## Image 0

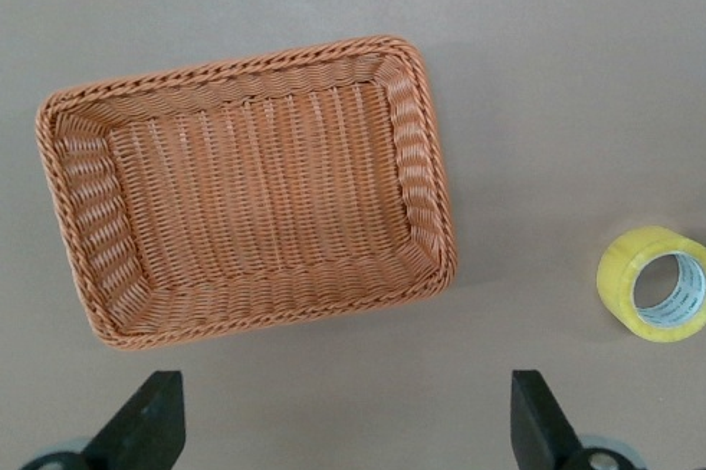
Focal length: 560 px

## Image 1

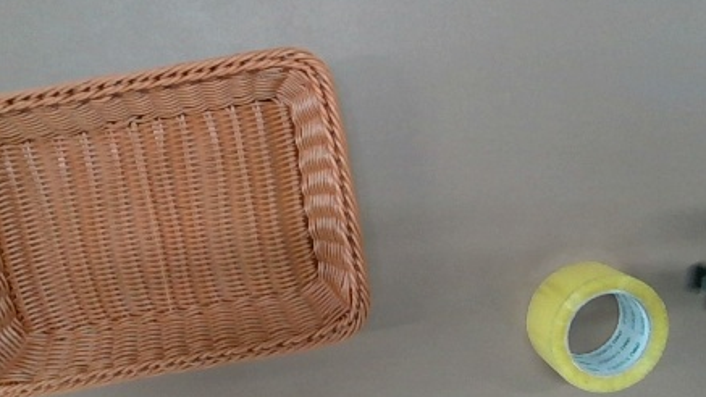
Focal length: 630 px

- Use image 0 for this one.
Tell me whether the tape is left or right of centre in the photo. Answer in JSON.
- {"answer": "right"}
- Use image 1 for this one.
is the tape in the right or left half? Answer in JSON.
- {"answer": "right"}
